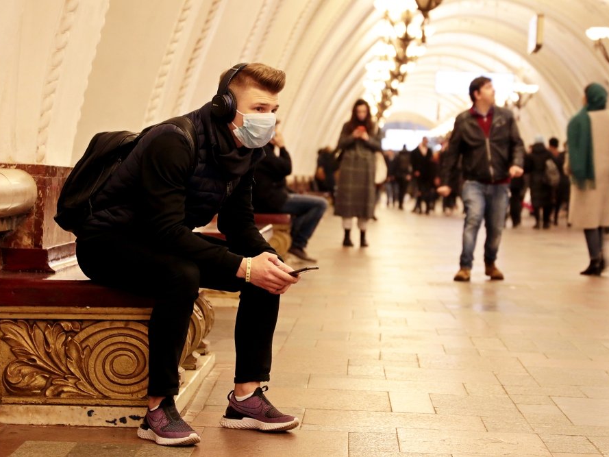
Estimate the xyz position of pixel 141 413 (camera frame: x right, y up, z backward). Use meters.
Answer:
(-0.63, -0.72, -3.65)

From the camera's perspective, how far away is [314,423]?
3.74 m

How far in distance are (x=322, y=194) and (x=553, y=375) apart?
16.3 m

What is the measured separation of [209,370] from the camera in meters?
4.59

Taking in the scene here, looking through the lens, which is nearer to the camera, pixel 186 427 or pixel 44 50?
pixel 186 427

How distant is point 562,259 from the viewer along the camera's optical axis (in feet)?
36.7

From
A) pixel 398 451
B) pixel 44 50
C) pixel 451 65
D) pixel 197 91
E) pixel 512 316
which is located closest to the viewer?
pixel 398 451

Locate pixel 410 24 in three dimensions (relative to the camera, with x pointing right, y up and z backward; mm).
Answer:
(1930, 3710, -17081)

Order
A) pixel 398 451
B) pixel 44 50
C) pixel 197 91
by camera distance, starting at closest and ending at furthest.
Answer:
pixel 398 451 → pixel 44 50 → pixel 197 91

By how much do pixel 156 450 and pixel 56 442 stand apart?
1.24 ft

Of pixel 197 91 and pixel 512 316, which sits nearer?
pixel 512 316

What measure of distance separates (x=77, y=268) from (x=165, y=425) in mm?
1166

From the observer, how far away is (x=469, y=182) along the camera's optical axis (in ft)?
28.4

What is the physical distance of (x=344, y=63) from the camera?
27415 millimetres

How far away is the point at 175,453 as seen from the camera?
3.31m

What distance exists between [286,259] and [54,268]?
5.52 m

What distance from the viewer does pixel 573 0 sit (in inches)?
990

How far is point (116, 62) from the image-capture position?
6028mm

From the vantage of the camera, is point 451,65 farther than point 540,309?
Yes

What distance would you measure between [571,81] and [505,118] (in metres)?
22.3

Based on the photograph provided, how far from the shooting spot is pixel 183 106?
725 cm

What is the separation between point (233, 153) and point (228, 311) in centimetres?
313

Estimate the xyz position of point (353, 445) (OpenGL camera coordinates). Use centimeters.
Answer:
(18, -79, -344)
